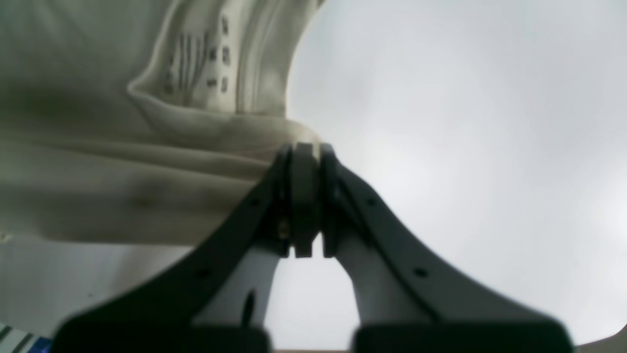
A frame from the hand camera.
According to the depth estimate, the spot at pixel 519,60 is 18.2cm from the camera.
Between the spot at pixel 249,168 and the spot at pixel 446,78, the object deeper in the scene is the spot at pixel 446,78.
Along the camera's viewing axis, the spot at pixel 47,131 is 12.8cm out.
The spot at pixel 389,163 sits 18.2cm from the camera.
